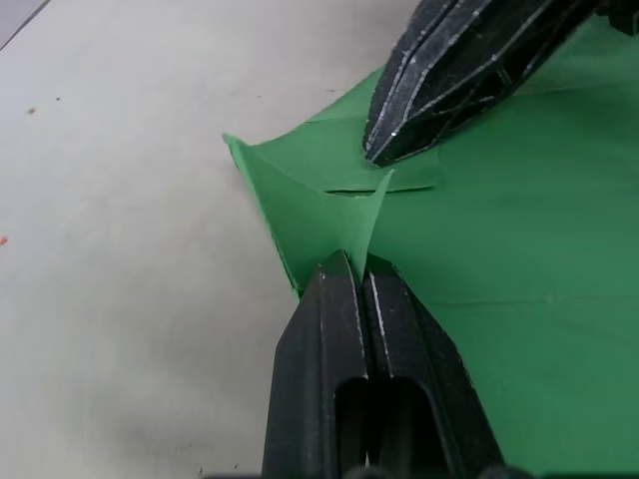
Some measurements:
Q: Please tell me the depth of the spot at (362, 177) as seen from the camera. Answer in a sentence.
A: In camera coordinates, the spot at (362, 177) has a depth of 4.7 inches.
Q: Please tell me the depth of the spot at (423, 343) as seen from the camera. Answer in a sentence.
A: In camera coordinates, the spot at (423, 343) has a depth of 2.5 inches.
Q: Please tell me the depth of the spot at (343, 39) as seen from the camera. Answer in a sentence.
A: In camera coordinates, the spot at (343, 39) has a depth of 6.0 inches.
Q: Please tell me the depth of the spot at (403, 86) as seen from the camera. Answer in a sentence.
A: In camera coordinates, the spot at (403, 86) has a depth of 4.0 inches.
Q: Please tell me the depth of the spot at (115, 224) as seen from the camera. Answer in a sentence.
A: In camera coordinates, the spot at (115, 224) has a depth of 5.4 inches.
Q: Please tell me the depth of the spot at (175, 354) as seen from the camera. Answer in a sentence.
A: In camera coordinates, the spot at (175, 354) has a depth of 4.3 inches.
